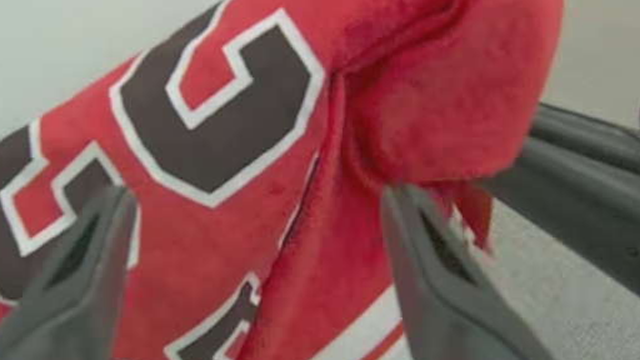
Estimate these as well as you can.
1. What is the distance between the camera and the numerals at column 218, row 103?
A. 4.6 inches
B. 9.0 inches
A. 4.6 inches
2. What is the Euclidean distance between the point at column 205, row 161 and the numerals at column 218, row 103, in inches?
0.5 inches.
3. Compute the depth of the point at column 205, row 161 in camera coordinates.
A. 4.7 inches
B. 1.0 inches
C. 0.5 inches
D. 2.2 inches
A. 4.7 inches
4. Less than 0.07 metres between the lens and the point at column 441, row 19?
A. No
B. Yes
A. No
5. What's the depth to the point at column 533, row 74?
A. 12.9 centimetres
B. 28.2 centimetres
A. 12.9 centimetres
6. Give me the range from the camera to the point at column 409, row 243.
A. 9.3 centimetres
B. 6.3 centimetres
A. 9.3 centimetres
